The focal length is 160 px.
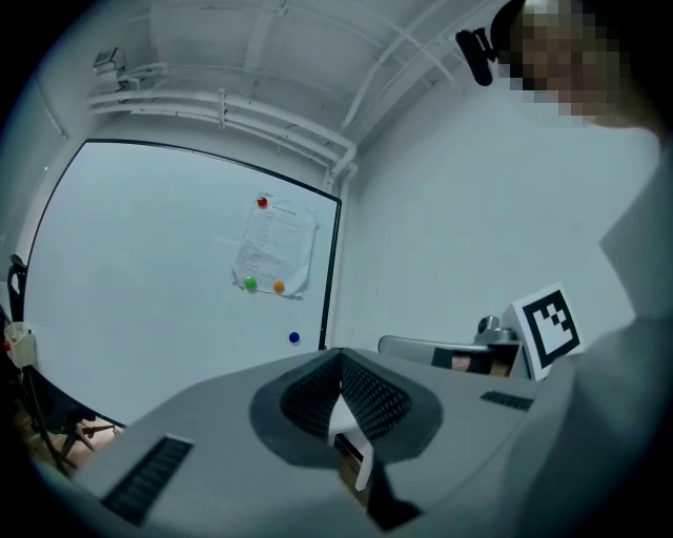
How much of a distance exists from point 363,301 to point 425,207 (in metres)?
0.90

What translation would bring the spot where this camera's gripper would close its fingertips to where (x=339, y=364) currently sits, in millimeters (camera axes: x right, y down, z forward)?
(-7, 11, -11)

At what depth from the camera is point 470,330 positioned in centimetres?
62.2

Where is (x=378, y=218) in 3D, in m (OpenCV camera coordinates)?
(0.380, -0.487, 1.428)

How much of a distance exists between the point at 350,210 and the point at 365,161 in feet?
2.72

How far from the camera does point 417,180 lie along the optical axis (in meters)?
1.08

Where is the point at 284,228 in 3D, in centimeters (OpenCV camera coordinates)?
(-16.3, -12.6, 46.4)

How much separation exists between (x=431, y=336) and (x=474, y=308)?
0.29m

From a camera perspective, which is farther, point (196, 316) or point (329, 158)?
point (329, 158)

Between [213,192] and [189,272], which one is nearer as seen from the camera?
[189,272]

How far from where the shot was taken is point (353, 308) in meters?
1.45

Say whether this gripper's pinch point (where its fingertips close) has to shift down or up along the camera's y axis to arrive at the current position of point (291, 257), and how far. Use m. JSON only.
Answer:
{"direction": "up", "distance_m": 0.088}

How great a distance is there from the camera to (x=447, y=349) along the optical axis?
10.6 cm

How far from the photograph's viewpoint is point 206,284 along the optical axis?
333 mm

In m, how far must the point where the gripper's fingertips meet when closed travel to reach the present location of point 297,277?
0.37

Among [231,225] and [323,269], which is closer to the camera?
[231,225]

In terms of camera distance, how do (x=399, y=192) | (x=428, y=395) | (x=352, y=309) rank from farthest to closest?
1. (x=352, y=309)
2. (x=399, y=192)
3. (x=428, y=395)

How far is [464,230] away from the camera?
74.5cm

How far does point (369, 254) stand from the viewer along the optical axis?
55.99 inches

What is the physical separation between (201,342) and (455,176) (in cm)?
145.8

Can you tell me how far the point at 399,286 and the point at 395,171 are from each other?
108.5 cm

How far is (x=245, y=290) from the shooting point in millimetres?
382

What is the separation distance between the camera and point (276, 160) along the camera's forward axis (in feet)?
4.48

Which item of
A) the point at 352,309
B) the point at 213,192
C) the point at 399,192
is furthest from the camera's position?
the point at 352,309

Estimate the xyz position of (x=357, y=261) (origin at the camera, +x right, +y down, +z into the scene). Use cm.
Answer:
(19.4, -8.5, 157.1)

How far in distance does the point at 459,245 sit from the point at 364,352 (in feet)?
3.15

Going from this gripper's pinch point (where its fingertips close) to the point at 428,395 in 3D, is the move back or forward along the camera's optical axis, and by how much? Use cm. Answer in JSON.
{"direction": "back", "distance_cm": 6.0}
